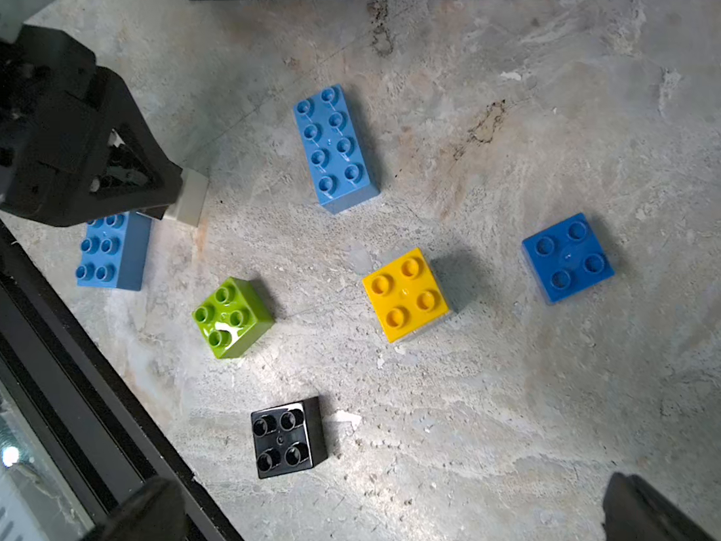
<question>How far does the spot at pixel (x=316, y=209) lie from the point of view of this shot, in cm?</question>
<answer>Roughly 26.2 cm</answer>
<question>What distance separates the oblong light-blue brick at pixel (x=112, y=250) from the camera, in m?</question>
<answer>Roughly 0.280 m</answer>
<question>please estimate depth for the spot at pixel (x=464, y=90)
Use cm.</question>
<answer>Roughly 24.3 cm</answer>
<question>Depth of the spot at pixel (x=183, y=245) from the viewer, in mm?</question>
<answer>Roughly 286 mm</answer>
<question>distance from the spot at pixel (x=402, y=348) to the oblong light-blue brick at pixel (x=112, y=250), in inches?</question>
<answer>Roughly 7.3 in</answer>
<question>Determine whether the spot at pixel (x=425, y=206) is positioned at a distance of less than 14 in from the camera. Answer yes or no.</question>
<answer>Yes</answer>
